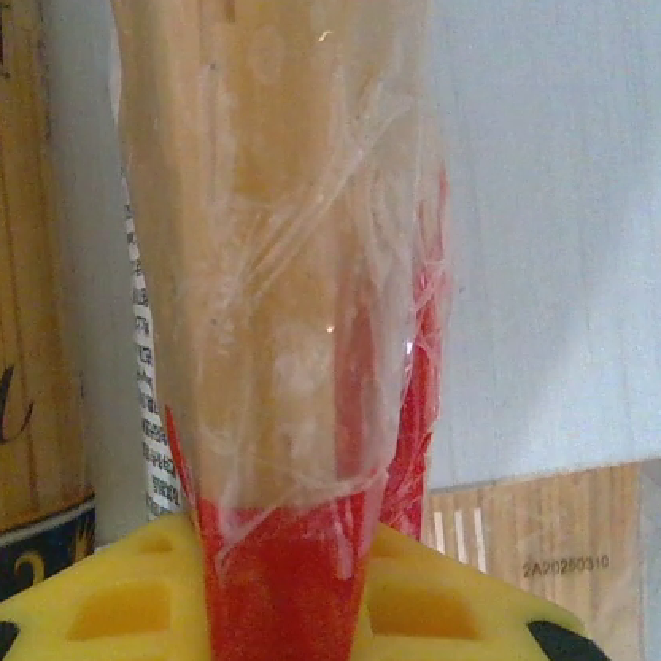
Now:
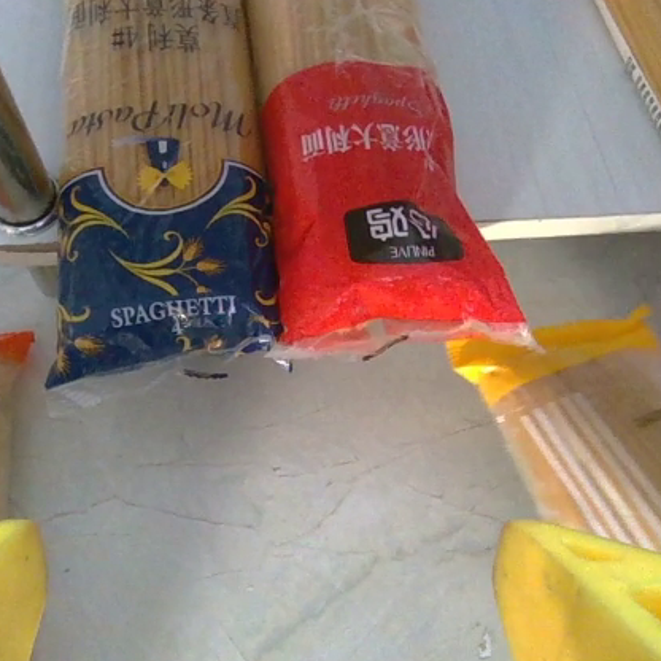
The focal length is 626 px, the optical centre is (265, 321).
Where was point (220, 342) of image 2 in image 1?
out of view
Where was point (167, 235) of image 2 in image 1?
out of view
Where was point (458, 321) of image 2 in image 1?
out of view
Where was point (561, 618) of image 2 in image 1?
on the gripper
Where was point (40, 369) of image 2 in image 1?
out of view
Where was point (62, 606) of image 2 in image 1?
out of view
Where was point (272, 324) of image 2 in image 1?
out of view
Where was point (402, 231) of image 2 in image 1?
out of view
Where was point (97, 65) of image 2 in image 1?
out of view
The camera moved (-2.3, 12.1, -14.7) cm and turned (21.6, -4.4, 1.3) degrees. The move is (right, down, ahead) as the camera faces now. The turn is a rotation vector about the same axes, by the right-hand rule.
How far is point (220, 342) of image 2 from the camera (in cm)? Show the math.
Match in image 1: out of view, so can't triangulate
Estimated depth ≈ 19.8 cm
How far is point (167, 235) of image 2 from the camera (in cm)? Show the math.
Match in image 1: out of view, so can't triangulate
Estimated depth ≈ 20.5 cm
